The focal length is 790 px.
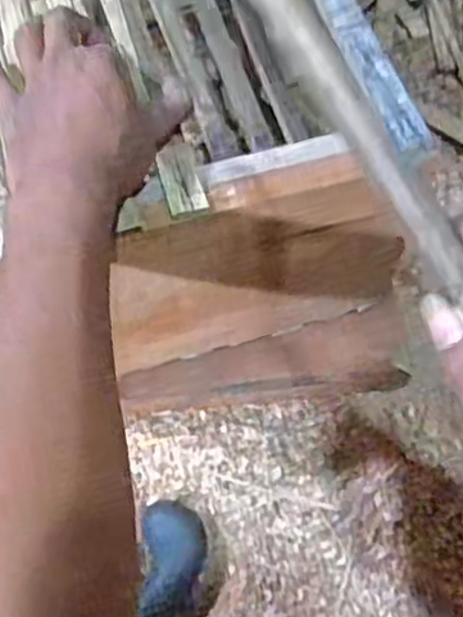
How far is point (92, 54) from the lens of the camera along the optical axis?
1.384 feet

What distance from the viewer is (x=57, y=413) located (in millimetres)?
300

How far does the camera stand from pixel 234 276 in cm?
52.6

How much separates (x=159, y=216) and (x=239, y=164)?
6.2 cm

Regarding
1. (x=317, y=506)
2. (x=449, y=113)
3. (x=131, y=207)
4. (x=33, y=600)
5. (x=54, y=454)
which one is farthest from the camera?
(x=449, y=113)

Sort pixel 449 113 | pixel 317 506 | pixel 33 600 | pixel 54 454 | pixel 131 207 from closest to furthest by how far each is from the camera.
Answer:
pixel 33 600, pixel 54 454, pixel 131 207, pixel 317 506, pixel 449 113

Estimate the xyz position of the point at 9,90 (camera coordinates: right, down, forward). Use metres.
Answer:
(-0.130, -0.128, 0.452)

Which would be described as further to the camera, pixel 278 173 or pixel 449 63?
pixel 449 63

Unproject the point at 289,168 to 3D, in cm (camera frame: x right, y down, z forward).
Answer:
(3.4, -8.3, 46.2)

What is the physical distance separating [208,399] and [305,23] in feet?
1.30

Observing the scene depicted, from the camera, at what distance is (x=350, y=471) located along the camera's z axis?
61.5 centimetres

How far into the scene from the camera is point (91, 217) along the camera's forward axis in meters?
0.38

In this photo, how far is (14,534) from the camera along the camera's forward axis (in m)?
0.26

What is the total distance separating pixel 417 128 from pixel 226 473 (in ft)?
0.99

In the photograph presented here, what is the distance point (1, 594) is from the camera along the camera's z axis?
24.6 cm

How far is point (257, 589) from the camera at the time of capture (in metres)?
0.59

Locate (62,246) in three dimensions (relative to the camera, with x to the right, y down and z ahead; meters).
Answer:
(-0.076, -0.028, 0.349)

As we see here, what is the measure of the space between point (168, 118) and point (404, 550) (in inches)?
13.89

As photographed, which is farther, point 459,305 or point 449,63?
point 449,63

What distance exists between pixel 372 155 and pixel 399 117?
183 millimetres

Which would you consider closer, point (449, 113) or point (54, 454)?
point (54, 454)

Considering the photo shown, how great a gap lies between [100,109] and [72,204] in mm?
67

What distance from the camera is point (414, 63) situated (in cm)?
81.8
